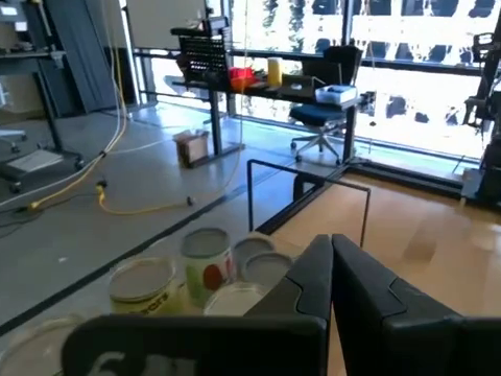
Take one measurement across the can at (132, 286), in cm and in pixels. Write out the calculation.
Physical span ≈ 6.5 cm
Opposite edges: (109, 286), (177, 286)
Span in the image = 177 - 109 = 68 px
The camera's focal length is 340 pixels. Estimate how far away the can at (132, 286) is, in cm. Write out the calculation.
Distance = focal length · physical span / span in the image = 340 · 6.5 / 68 = 32.5 cm
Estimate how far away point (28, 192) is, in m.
2.449
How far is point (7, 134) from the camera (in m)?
3.110
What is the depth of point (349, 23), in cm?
325.2
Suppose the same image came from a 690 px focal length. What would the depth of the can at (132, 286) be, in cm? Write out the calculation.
Distance = focal length · physical span / span in the image = 690 · 6.5 / 68 = 66.0 cm
